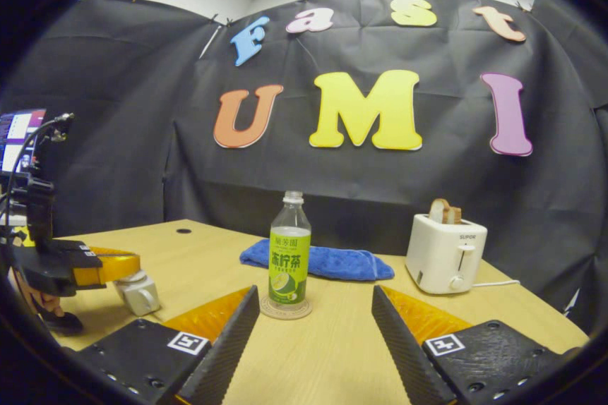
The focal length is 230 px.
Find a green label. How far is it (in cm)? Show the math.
Position in the image: (287, 257)
Opposite edges: (268, 267), (307, 269)
Size in the image = √((307 − 268)² + (269 − 267)²) = 39 px
Real size ≈ 5.8 cm
Depth = focal length × real size / size in the image = 230 × 5.8 / 39 = 34.2 cm
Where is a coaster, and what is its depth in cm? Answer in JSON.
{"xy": [275, 312], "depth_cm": 30.8}
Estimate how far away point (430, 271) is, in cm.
38.4
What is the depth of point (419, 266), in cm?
44.1
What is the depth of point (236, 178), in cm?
82.1
